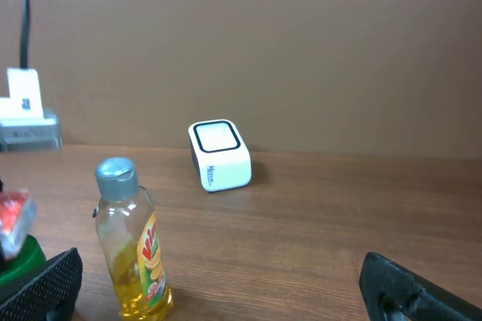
(1) To make the white barcode scanner @ x=220, y=154's bounding box enclose the bottle @ x=126, y=219 as well, do you extend it on the right or left side? Answer in JSON.
Solution: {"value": "left"}
(2) Would denying that the white barcode scanner @ x=220, y=154 is to the left of the bottle @ x=126, y=219 be a mistake? Answer in JSON.
Solution: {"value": "no"}
(3) Pulled directly away from the camera, would the bottle @ x=126, y=219 lead the way ahead of the white barcode scanner @ x=220, y=154? Answer in JSON.
Solution: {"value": "no"}
(4) To focus on the white barcode scanner @ x=220, y=154 instead of the bottle @ x=126, y=219, should a photographer set the lens nearer or farther? Answer in JSON.
Solution: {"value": "farther"}
